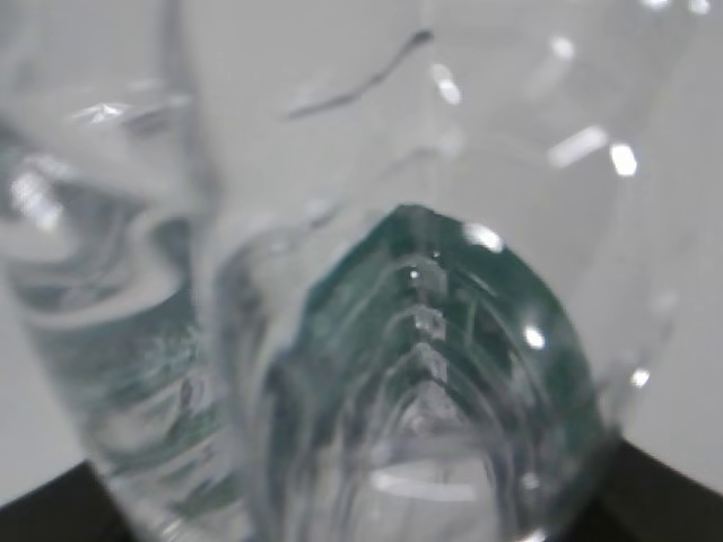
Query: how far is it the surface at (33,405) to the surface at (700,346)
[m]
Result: Roughly 0.33 m in a straight line.
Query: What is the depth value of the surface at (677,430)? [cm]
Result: 26 cm.
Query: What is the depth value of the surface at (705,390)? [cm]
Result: Somewhere near 26 cm.
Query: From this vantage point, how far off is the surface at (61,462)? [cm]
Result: Looks like 29 cm.
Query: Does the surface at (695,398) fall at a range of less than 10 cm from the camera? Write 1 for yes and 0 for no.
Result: 0
